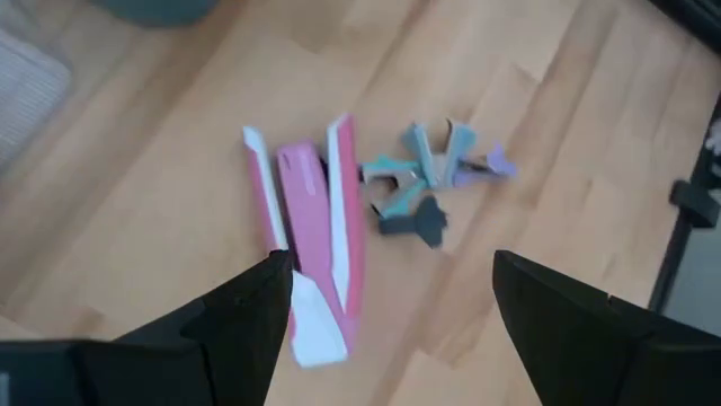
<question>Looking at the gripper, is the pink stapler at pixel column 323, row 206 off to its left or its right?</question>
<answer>left</answer>
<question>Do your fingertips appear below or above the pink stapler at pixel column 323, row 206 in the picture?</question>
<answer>The fingertips appear below the pink stapler at pixel column 323, row 206 in the picture.</answer>
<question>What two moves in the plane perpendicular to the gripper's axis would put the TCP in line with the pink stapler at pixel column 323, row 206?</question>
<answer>Move 3.7 centimetres to the left and 2.7 centimetres down.</answer>
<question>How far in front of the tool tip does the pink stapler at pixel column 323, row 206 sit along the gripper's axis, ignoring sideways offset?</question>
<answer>13.1 centimetres in the pointing direction.</answer>
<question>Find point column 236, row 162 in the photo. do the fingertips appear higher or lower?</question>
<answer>In the photo, the fingertips appear lower than point column 236, row 162.</answer>
